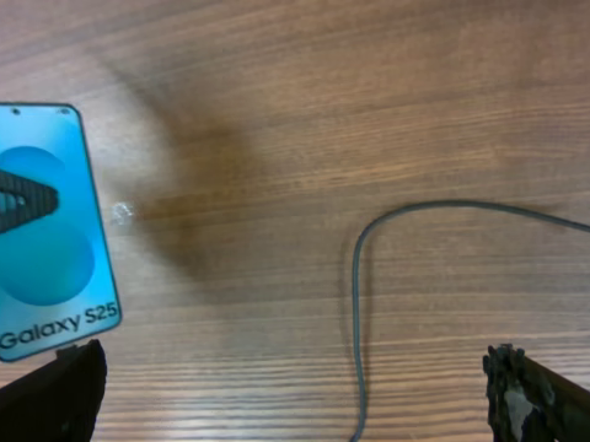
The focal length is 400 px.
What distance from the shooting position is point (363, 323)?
29.7 cm

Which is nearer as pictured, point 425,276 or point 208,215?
point 425,276

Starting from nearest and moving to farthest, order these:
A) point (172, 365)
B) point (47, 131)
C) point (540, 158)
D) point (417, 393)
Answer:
point (47, 131)
point (540, 158)
point (417, 393)
point (172, 365)

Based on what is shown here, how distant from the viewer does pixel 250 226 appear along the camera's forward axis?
1.023 feet

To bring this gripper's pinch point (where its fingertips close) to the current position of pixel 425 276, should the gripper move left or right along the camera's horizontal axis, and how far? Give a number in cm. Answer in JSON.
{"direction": "right", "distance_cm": 9.4}

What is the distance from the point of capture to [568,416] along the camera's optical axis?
0.222ft

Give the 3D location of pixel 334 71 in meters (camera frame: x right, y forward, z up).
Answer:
(0.029, 0.292, 0.110)

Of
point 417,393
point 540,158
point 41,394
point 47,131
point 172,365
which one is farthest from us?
point 172,365

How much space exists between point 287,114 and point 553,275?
219 mm

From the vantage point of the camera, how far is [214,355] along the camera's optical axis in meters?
0.324

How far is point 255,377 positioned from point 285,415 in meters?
0.038

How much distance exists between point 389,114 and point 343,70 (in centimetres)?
4.7

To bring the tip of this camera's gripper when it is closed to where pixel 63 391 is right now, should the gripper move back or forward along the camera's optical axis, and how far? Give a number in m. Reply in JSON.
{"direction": "back", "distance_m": 0.017}

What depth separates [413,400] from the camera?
0.293m

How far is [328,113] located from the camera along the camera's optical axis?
0.294 meters

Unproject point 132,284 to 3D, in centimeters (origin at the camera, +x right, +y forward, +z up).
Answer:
(-13.7, 33.7, -5.3)

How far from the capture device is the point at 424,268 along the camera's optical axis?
286 millimetres

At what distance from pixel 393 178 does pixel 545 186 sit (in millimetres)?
100

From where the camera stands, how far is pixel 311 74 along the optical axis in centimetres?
29.6

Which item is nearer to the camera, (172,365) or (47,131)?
(47,131)

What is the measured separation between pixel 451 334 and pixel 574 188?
0.129 meters

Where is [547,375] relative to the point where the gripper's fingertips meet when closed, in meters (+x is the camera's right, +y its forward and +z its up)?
(0.049, -0.019, 0.005)

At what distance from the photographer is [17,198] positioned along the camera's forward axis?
221mm

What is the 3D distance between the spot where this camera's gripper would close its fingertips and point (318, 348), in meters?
0.221

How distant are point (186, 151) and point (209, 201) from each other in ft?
0.147

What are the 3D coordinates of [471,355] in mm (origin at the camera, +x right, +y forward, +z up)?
(126, 282, -96)

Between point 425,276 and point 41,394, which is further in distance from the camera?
point 425,276
